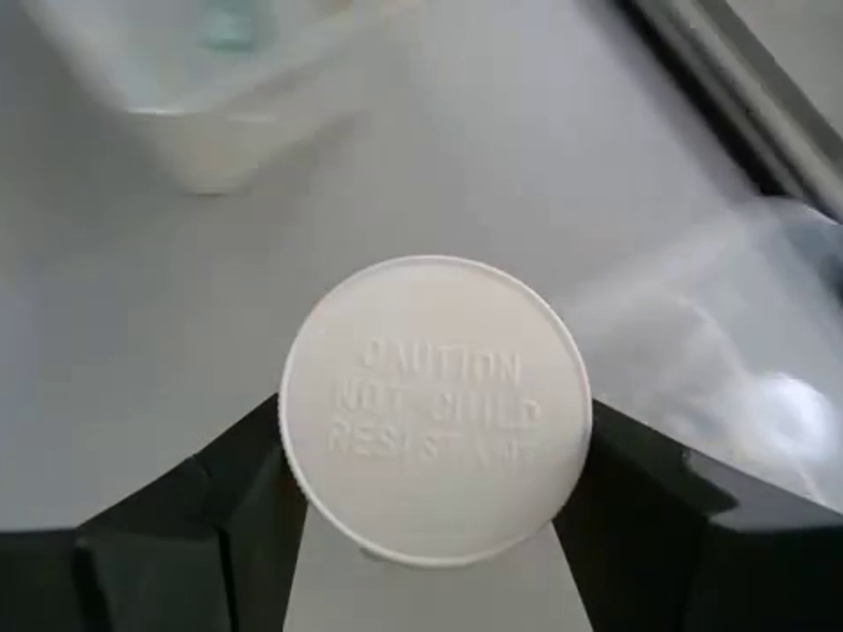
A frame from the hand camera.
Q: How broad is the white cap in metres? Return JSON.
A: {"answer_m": 0.043}
